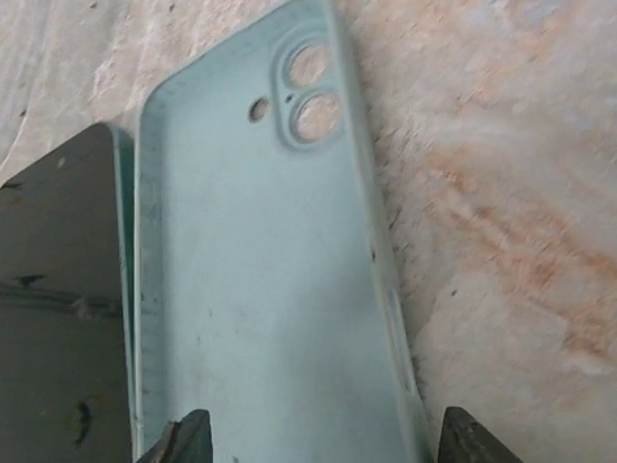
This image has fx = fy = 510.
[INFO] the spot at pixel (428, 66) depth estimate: 12.7 cm.
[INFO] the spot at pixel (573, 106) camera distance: 10.6 cm.
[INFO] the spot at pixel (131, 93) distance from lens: 18.9 cm.
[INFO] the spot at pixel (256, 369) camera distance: 12.8 cm.
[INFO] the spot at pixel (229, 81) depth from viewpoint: 16.2 cm.
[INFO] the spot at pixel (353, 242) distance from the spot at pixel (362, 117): 3.3 cm.
